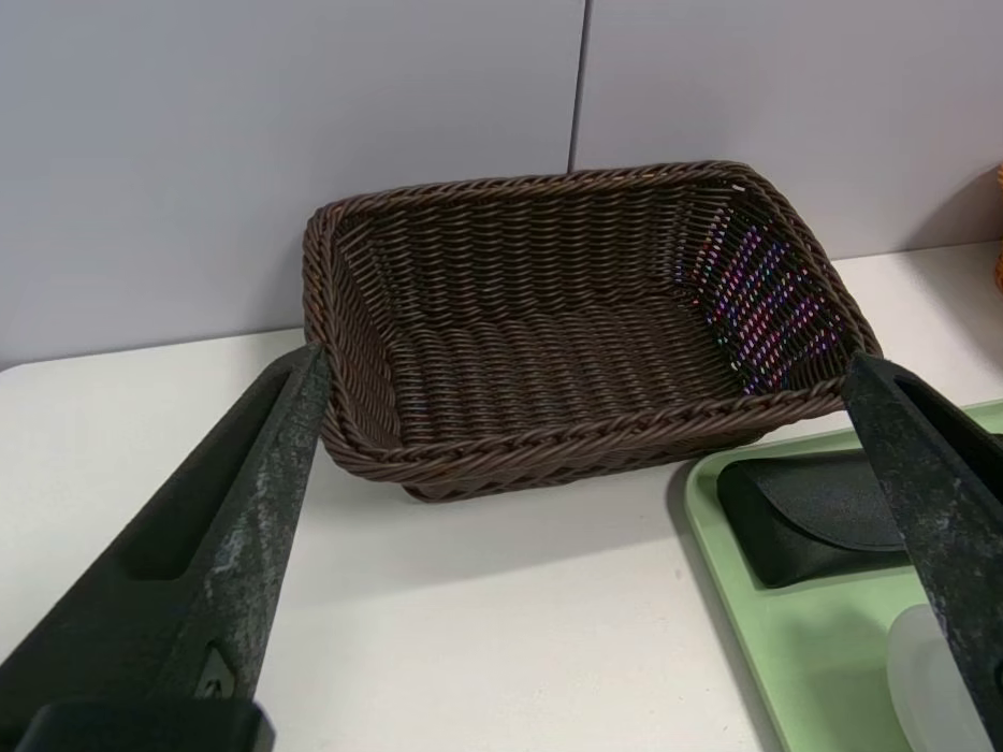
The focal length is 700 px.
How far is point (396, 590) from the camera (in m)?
0.379
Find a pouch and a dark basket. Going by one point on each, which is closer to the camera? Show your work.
Pouch: at (811, 515), depth ≈ 37.8 cm
Dark basket: at (532, 452), depth ≈ 32.4 cm
Compare the depths: 32.4 < 37.8
Closer: dark basket
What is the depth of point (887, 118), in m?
0.468
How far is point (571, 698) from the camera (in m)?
0.348
